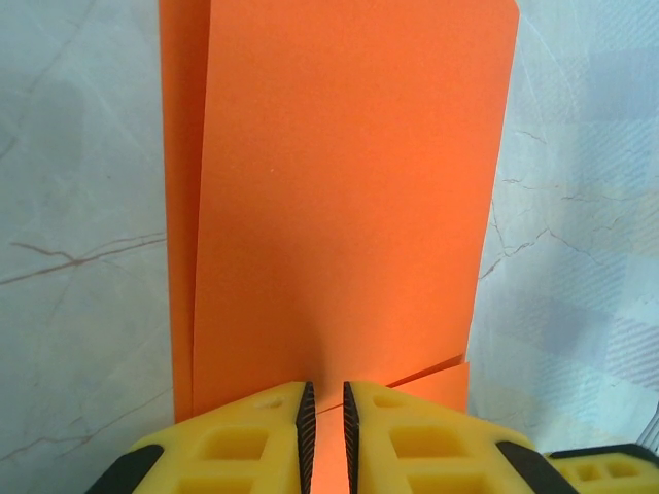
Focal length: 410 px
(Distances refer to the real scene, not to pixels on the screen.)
* **spatial distance pixel (220,457) to pixel (122,403):** 1.9 centimetres
* **pixel (132,173) z distance from camera:** 6.1 centimetres
* **depth of pixel (147,367):** 6.9 centimetres
* **closer to camera (pixel (505,222) vs pixel (81,220)):** pixel (81,220)
* **sensor-to-pixel (220,457) distance:** 7.1 centimetres
* **distance camera to pixel (652,365):** 39.4 centimetres
